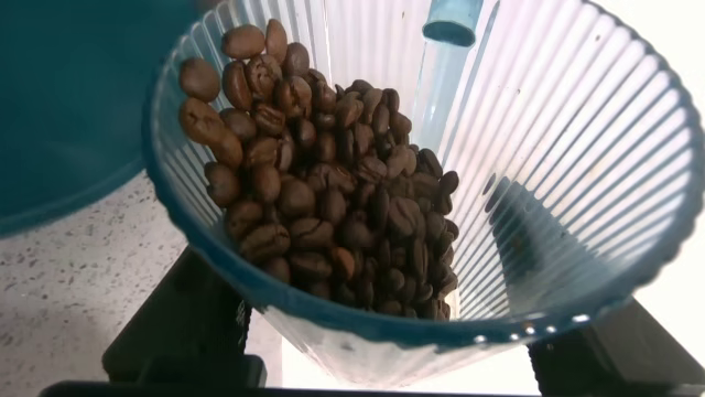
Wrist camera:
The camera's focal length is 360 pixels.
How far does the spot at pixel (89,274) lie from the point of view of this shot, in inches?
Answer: 7.5 inches.
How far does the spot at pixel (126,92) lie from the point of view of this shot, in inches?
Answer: 4.2 inches.
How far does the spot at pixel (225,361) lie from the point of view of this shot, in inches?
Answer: 2.6 inches.
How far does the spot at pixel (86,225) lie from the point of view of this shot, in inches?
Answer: 7.0 inches.
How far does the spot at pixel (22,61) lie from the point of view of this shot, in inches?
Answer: 4.1 inches.
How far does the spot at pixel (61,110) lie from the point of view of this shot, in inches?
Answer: 3.9 inches.
